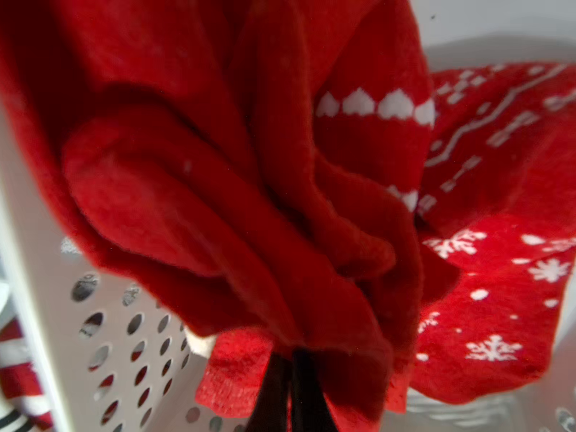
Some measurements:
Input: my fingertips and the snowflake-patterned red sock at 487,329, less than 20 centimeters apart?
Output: Yes.
